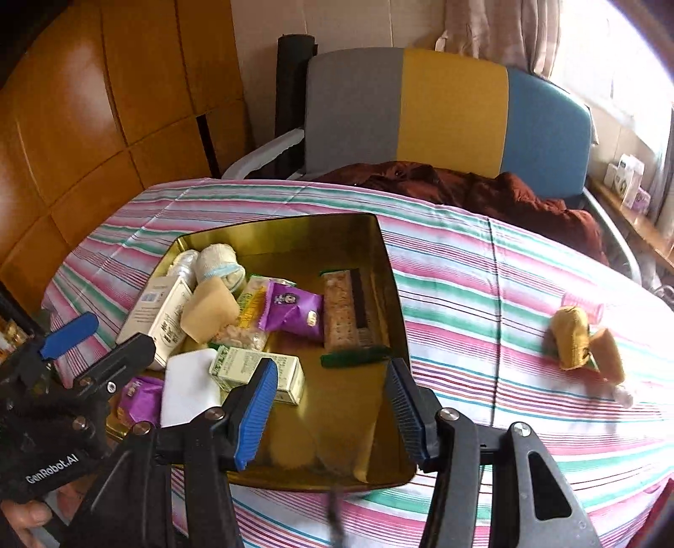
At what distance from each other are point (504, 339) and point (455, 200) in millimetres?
530

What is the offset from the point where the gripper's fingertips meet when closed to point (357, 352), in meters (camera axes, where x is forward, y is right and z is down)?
(0.091, 0.022, 0.015)

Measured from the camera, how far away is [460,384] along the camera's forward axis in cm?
20.5

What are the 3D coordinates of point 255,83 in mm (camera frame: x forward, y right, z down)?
(1014, -408, -1139)

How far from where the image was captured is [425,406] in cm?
8.2

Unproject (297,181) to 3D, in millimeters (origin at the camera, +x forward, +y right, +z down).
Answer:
(499, -71, -232)

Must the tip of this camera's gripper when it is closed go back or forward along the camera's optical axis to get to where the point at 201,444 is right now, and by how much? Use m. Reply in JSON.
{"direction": "back", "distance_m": 0.070}

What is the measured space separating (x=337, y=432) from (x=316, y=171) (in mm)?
1011

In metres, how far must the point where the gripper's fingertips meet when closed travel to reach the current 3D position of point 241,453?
0.071

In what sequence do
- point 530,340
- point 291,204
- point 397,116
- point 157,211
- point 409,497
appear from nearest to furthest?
point 409,497, point 530,340, point 291,204, point 157,211, point 397,116

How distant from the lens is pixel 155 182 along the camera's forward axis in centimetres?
80.7

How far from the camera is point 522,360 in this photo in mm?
212

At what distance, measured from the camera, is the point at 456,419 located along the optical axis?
0.071 metres

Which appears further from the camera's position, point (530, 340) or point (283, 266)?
point (283, 266)

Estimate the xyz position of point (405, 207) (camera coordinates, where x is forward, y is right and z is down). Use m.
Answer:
(0.404, 0.125, -0.144)

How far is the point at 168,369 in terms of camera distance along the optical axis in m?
0.206

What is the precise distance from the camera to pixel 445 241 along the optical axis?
33.8 cm

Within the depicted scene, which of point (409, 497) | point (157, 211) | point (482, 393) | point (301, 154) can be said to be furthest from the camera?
point (301, 154)

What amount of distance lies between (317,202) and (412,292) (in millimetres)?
240

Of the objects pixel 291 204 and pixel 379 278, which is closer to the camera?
pixel 379 278

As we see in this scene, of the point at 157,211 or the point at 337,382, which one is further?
the point at 157,211

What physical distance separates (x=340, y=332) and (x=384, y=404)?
75 mm

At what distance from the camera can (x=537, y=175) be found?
24.44 inches

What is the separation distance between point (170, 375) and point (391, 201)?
1.338 feet

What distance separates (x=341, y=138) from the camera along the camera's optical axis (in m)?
0.862

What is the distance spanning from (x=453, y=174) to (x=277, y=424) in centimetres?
84.8

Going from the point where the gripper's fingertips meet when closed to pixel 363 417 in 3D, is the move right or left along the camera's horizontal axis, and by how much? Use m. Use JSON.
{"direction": "right", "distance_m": 0.026}
